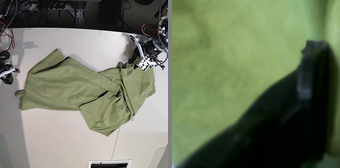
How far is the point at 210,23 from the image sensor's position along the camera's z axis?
0.146m

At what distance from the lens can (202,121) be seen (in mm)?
135

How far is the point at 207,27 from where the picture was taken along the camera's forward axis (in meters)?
0.146

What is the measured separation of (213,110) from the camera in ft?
0.441

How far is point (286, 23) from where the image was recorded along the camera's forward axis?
126 mm

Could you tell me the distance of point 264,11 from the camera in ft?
0.436

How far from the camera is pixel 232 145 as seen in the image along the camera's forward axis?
0.237 ft
